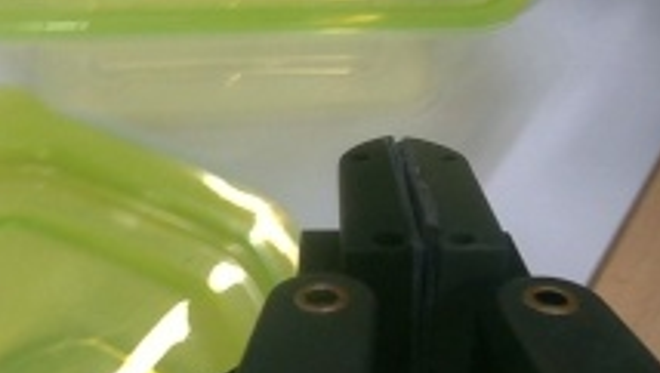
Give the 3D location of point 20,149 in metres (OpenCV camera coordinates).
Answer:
(-0.082, -0.010, 0.180)

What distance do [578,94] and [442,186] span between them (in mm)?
141

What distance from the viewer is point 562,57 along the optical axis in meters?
0.23

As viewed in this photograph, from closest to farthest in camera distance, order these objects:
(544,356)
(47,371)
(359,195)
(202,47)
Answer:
(544,356) → (359,195) → (47,371) → (202,47)

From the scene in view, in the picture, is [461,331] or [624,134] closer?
[461,331]

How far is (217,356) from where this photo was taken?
0.530ft

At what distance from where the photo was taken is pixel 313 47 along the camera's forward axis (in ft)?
0.72

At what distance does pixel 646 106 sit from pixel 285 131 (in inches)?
4.80

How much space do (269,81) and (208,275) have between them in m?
0.07

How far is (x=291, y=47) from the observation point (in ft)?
0.72

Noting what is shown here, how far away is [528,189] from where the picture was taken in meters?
0.20

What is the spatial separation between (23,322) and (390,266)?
0.11 meters

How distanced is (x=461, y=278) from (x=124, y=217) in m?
0.12

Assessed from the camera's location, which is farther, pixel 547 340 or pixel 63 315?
pixel 63 315

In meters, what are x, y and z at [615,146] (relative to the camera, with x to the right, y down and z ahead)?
(0.092, -0.013, 0.212)

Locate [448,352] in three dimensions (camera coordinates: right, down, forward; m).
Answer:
(0.015, 0.022, 0.086)

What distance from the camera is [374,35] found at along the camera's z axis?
226 mm

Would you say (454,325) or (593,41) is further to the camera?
(593,41)

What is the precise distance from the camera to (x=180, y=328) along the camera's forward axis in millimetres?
164

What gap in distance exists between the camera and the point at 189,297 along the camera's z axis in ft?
0.55

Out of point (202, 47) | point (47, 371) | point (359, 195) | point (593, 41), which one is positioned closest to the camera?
point (359, 195)

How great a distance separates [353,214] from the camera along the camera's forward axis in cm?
9.4

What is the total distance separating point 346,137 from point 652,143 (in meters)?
0.10
